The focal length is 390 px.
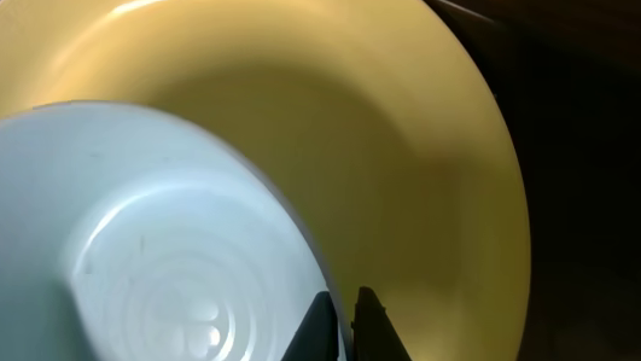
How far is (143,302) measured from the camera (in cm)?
13.3

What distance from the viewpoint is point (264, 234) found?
12.6 centimetres

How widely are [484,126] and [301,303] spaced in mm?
77

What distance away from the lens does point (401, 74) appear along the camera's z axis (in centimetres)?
11.7

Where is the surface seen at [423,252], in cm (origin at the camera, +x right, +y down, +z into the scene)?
(3.2, 2.2, 11.9)

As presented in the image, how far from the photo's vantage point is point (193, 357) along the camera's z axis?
131 mm

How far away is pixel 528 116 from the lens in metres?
0.12

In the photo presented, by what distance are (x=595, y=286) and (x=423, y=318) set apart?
0.05 metres

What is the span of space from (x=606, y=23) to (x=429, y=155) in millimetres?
67

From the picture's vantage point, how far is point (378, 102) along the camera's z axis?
0.402 ft

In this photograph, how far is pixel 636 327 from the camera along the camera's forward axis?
10.9 cm

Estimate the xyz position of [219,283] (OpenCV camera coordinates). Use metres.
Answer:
(-0.033, 0.033, 0.129)

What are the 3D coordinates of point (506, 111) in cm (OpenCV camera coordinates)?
(5.7, -2.1, 11.7)

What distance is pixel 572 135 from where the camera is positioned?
0.11 m

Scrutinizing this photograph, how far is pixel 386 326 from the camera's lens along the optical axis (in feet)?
0.24

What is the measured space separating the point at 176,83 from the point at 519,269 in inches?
4.88

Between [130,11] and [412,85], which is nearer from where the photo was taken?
[412,85]

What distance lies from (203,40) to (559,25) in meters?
0.11

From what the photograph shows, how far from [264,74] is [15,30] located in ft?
0.29
